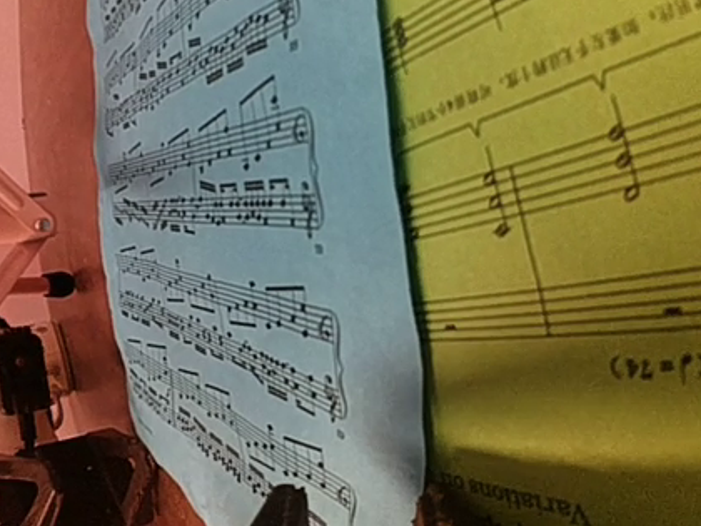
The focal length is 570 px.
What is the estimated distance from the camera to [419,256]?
3.45 inches

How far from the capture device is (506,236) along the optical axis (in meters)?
0.07

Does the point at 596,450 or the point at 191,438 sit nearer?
the point at 596,450

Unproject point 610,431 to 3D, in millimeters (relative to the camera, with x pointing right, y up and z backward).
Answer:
(33, -22, -66)

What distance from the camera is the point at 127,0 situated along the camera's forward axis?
18.0 cm

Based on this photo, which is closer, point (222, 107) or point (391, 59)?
point (391, 59)

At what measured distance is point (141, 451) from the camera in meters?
0.29

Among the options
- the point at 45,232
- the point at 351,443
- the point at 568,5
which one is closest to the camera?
the point at 568,5

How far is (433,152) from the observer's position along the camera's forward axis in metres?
0.08

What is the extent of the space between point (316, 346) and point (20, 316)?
2.219ft

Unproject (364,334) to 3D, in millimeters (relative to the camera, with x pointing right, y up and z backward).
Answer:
(3, -13, -101)

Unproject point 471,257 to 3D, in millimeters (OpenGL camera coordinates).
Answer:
(17, 1, -79)

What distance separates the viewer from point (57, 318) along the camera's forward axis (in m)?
0.56

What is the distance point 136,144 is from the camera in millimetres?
194

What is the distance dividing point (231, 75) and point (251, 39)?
0.01 m

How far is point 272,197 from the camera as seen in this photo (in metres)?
0.12

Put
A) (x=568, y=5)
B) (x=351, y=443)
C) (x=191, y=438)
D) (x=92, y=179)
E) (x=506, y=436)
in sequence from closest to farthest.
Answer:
(x=568, y=5) < (x=506, y=436) < (x=351, y=443) < (x=191, y=438) < (x=92, y=179)

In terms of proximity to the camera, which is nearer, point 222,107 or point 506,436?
point 506,436

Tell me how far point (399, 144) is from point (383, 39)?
0.67 inches

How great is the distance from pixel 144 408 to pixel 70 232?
185 mm

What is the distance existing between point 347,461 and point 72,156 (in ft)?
0.97

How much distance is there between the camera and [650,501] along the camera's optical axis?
6.1cm

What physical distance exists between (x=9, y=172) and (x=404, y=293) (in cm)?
72.7
